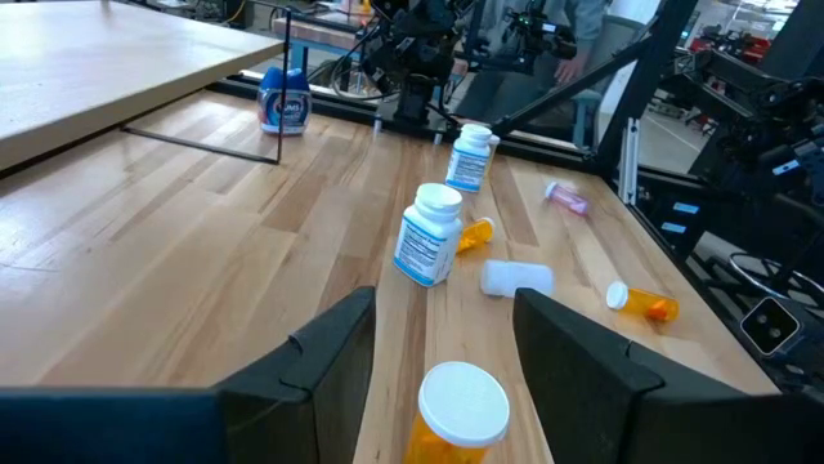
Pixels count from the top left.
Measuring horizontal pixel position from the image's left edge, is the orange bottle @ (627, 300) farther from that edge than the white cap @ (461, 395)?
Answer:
Yes.
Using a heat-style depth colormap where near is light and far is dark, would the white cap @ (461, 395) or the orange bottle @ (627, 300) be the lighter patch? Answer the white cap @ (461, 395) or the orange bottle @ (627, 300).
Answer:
The white cap.
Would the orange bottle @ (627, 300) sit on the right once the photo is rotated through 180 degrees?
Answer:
No.
